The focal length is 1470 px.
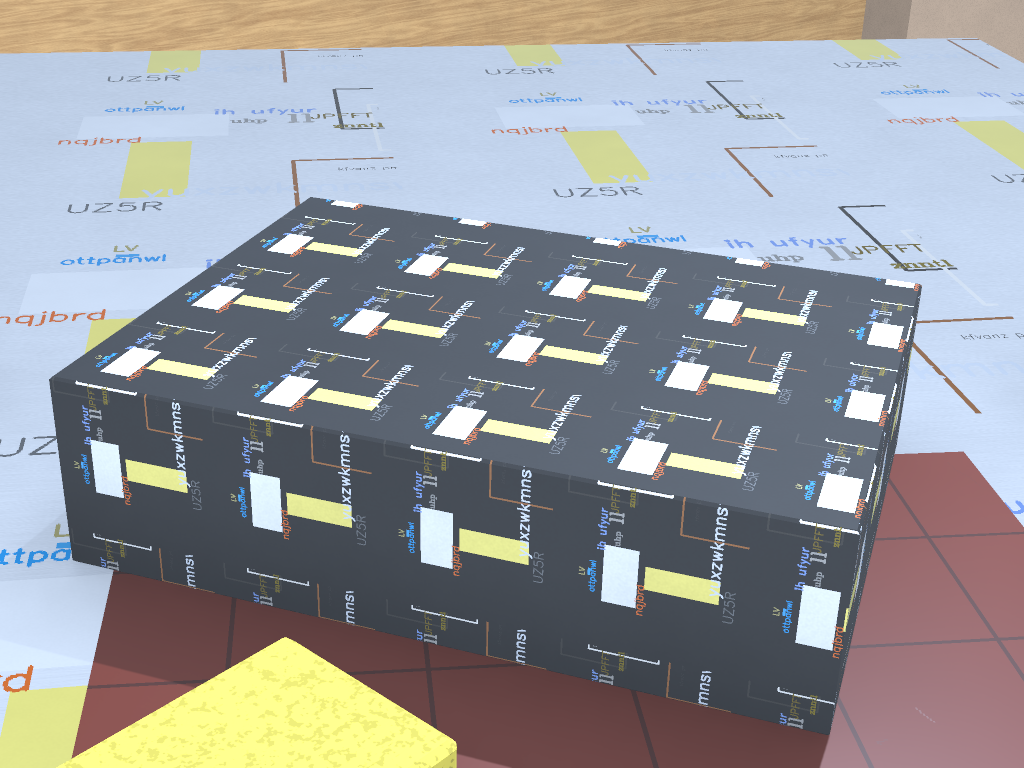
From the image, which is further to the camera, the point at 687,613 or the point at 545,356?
the point at 545,356

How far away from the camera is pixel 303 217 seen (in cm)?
53.2

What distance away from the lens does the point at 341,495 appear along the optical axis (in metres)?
0.40

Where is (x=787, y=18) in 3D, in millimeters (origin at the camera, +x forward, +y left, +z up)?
(4108, -768, 1020)

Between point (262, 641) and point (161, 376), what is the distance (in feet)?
0.26

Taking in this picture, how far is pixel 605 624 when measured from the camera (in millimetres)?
385

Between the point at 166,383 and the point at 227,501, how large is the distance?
0.122ft

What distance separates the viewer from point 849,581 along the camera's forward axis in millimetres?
356

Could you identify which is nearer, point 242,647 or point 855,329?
point 242,647

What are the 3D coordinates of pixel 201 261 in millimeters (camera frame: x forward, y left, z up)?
(657, 139, 55)

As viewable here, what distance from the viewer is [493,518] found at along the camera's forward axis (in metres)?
0.38

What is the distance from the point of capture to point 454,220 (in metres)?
0.53

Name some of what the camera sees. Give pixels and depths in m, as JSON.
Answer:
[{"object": "box", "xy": [508, 448], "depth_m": 0.382}]

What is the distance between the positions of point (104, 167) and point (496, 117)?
0.23 meters

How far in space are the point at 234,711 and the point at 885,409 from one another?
0.20m

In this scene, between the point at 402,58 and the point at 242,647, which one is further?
the point at 402,58

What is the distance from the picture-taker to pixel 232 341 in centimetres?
43.7

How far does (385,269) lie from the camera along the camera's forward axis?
490mm
